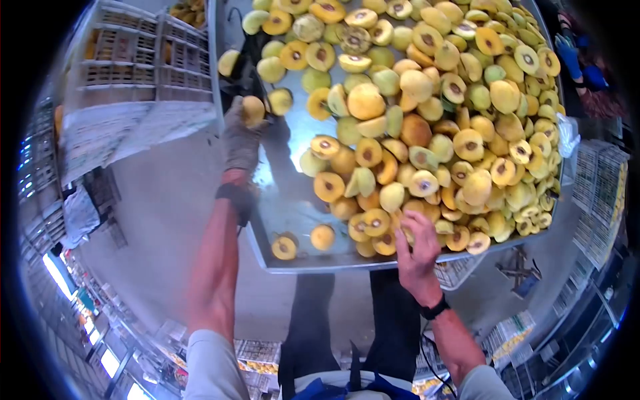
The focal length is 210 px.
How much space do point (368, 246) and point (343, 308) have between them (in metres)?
0.94

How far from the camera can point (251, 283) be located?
1.53 metres

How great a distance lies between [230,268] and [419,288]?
1.072 feet

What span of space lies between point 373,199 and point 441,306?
0.29 metres

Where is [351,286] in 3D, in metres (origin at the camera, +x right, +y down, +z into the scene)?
(0.150, 0.554, 1.320)

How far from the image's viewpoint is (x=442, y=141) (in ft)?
1.22

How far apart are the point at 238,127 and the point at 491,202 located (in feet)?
2.02

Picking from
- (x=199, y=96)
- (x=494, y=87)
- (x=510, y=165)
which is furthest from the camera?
(x=199, y=96)

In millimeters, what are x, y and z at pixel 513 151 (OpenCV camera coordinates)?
(427, -125, 317)

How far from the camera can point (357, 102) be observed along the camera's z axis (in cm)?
36.5

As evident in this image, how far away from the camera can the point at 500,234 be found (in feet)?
1.47

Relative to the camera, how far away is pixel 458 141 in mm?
367

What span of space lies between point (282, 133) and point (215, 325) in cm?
44.3

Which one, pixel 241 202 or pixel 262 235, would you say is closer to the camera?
pixel 241 202

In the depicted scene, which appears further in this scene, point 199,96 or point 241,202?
point 199,96

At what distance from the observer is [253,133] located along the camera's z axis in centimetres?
35.6

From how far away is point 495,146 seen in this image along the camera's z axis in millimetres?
355

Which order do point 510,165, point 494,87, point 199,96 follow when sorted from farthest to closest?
point 199,96 → point 510,165 → point 494,87

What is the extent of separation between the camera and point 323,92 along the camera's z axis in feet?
1.27

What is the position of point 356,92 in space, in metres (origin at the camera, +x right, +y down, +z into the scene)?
(0.056, -0.229, 0.366)

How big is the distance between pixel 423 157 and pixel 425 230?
0.514ft

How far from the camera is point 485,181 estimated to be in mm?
347
